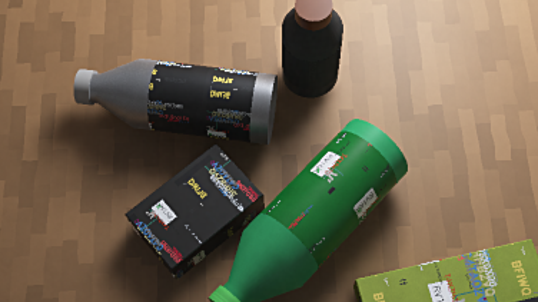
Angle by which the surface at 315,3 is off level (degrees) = 0
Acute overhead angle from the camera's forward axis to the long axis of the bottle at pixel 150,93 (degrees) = 79
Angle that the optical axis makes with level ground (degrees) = 65
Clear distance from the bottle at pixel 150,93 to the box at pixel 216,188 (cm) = 1
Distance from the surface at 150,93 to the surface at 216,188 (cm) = 10
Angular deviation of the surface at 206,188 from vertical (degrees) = 90
